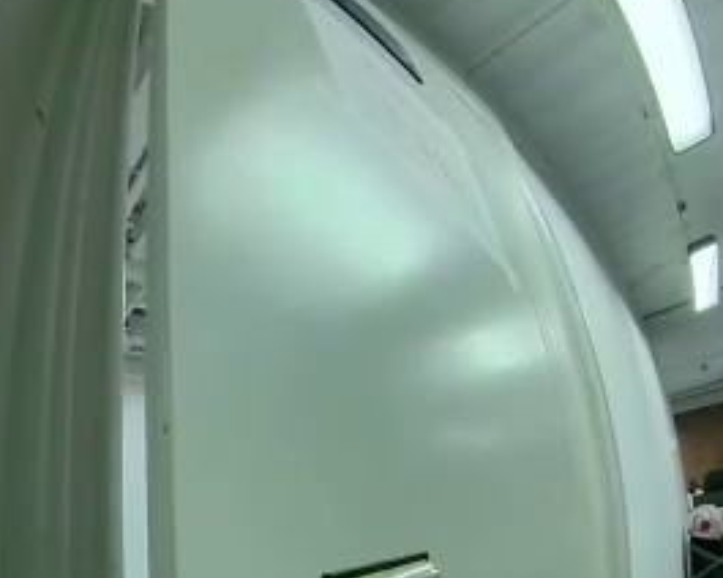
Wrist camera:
The point at (252, 244) appears at a camera distance of 0.156 meters.
The direct distance between the point at (219, 104) and the point at (178, 519) works out to 0.175 meters.
The z-distance from the camera to the point at (34, 192) is 0.151 meters.
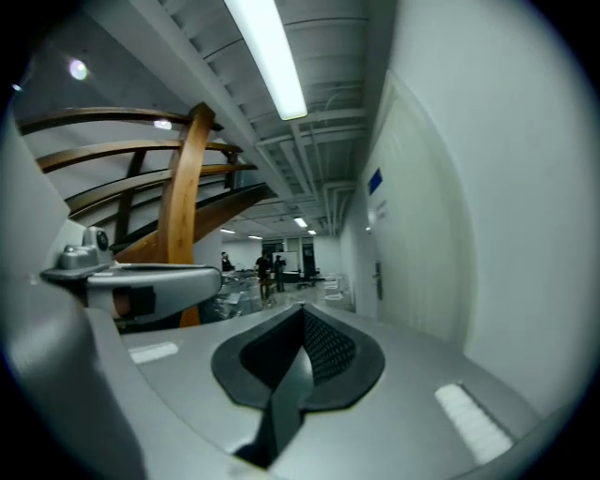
The point at (320, 187) appears at a camera distance of 2.596 meters.
The direct distance between the point at (309, 256) and the point at (399, 208) works out to 4.205 meters.
The z-distance from the camera to the point at (356, 122) is 1.038 meters.
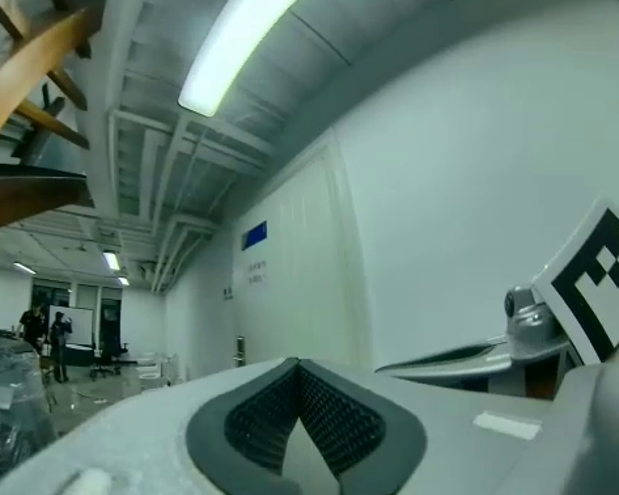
The door seen at (292, 280) appears at a camera distance of 0.915 meters.
The direct distance between the door seen at (292, 280) and the point at (178, 176) works out to 1.563 meters.
The z-distance from the camera to the point at (261, 160) is 1.361 meters.
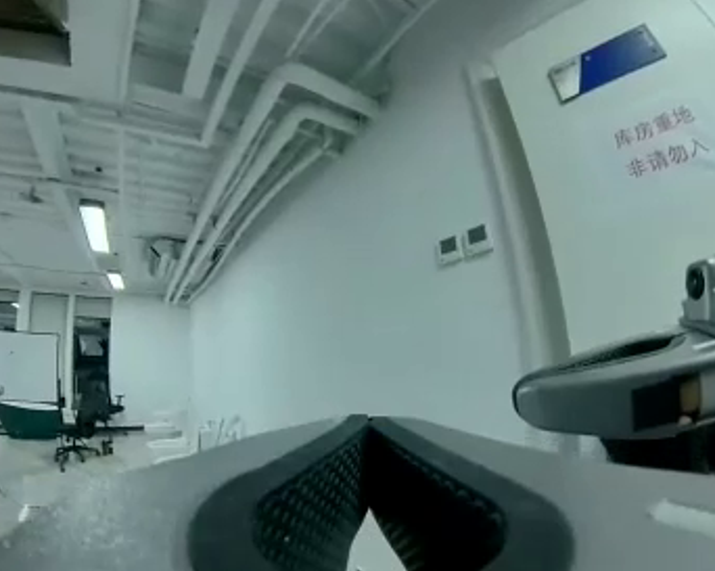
The blue sign seen at (611, 61) appears at a camera distance of 0.514 meters.
The direct distance between the blue sign seen at (611, 61) and the point at (425, 13) works out to 0.928 meters.
The z-distance from the camera to the point at (339, 281) is 1.477 meters.
